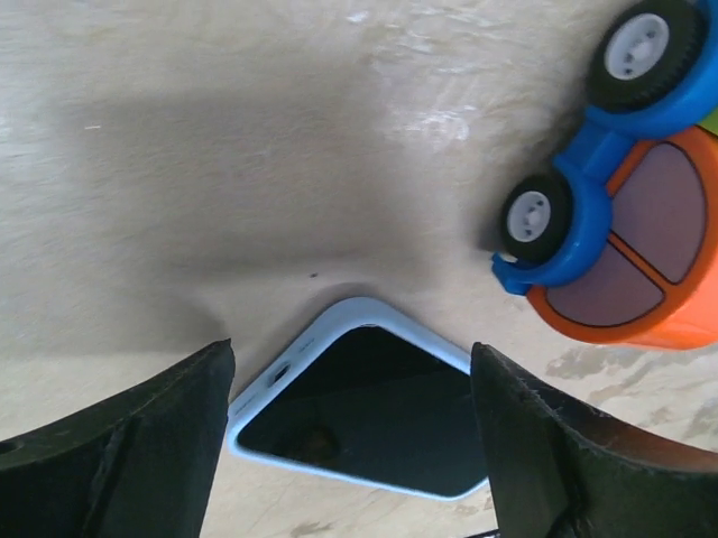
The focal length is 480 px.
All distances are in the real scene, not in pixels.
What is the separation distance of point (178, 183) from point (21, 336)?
0.063 m

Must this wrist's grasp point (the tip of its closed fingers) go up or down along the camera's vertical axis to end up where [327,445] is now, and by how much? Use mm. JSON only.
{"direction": "down", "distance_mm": 42}

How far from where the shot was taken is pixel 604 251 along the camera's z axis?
121 mm

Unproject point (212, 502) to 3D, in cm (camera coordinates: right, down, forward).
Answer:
(-6.3, 10.1, 20.9)

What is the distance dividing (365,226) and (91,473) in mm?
87

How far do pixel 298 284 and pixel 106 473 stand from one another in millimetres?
75

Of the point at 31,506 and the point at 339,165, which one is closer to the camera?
the point at 31,506

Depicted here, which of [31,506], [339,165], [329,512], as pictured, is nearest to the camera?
[31,506]

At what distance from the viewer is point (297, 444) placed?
0.177 meters

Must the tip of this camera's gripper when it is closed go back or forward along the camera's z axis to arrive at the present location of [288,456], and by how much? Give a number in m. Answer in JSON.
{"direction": "forward", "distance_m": 0.031}

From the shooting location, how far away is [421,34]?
0.353 ft

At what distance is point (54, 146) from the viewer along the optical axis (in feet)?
0.338

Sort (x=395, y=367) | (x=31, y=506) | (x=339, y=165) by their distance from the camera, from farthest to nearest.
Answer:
(x=395, y=367) → (x=339, y=165) → (x=31, y=506)

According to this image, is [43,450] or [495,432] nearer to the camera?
[43,450]

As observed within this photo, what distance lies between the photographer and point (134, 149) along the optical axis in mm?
108

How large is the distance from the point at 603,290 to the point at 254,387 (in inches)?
4.34

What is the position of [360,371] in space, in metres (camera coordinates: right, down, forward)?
(0.001, 0.034, 0.162)

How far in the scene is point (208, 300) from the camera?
139 mm

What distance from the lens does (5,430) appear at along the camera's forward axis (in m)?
0.150

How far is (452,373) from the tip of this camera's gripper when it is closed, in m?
0.048

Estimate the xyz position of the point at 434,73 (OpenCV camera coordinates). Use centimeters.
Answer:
(1.8, -4.6, 11.4)

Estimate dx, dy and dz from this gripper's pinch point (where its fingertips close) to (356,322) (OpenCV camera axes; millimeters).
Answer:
(1, -9, 0)

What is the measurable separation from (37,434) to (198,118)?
0.225 ft

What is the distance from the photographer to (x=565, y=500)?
7.5cm

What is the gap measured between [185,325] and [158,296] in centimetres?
1.4

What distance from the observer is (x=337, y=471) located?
19.6cm

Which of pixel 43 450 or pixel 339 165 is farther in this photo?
pixel 339 165
